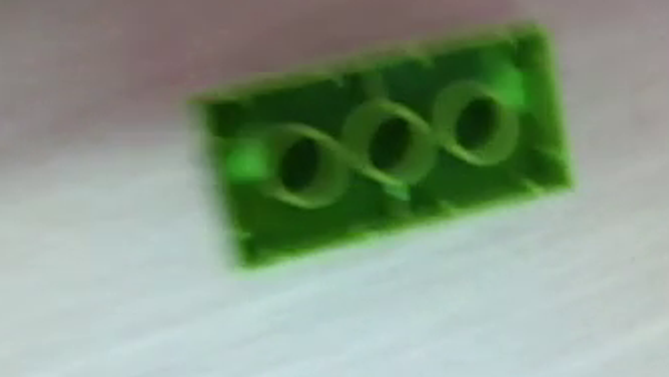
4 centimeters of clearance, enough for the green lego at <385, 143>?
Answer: yes
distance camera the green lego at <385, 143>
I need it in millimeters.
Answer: 148 millimeters
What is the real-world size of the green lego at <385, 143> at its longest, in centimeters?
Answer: 6.1 centimeters
